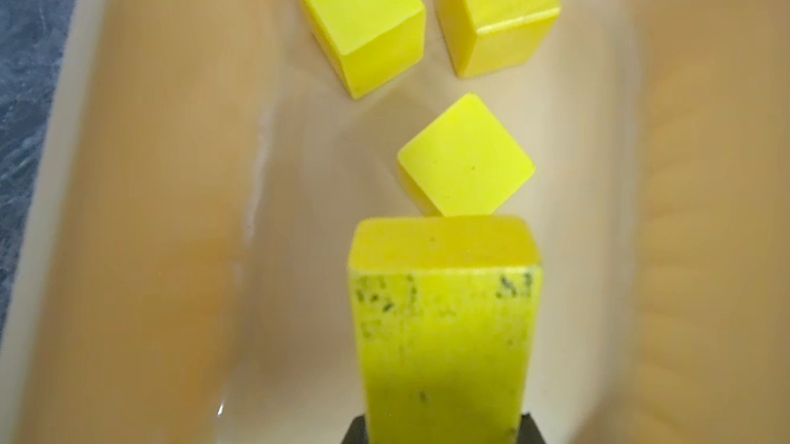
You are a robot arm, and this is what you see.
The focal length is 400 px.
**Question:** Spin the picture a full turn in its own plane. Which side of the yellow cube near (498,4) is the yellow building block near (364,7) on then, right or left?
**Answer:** left

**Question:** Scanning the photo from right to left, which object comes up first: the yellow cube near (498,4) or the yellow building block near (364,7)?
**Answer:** the yellow cube

